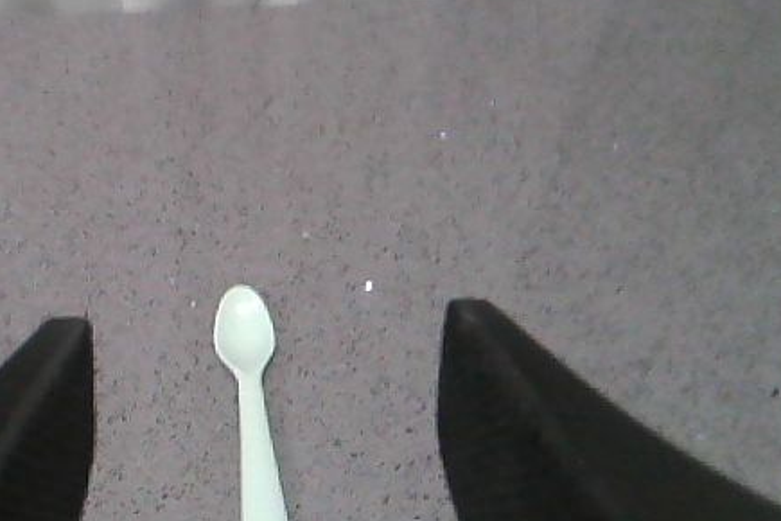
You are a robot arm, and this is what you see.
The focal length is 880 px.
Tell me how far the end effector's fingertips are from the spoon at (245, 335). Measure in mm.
That's about 346 millimetres.
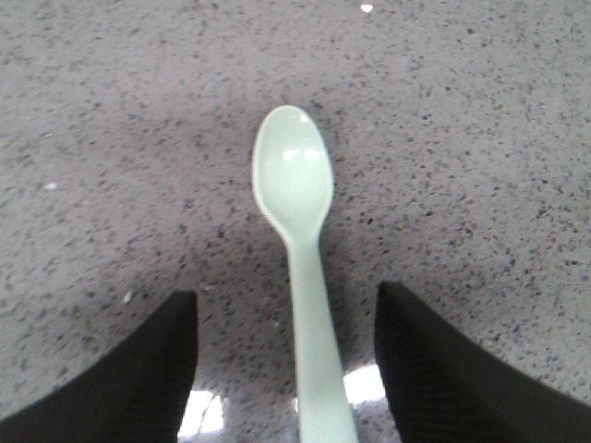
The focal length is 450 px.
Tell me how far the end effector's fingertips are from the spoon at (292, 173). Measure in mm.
That's about 71 millimetres.
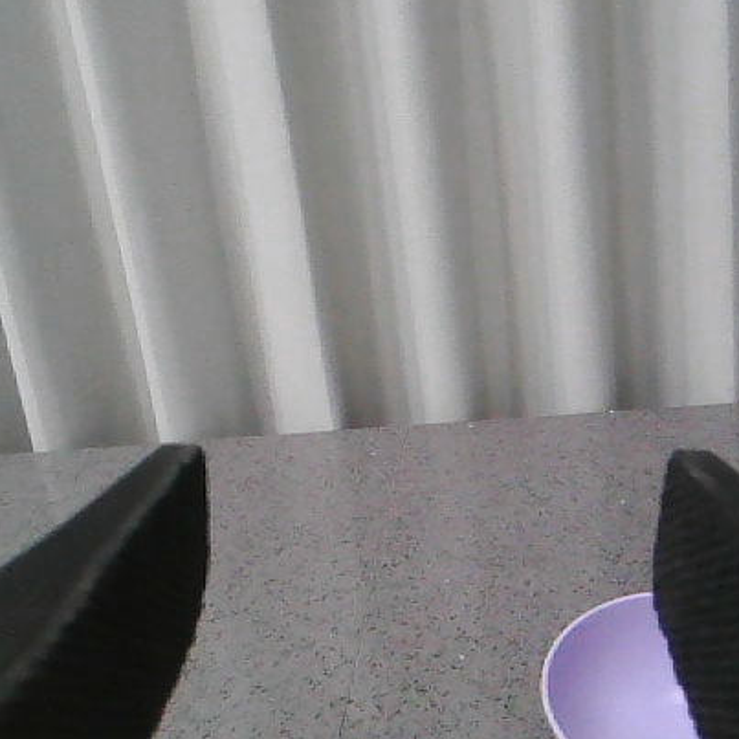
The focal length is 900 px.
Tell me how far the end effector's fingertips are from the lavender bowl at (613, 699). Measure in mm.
That's about 391 millimetres.
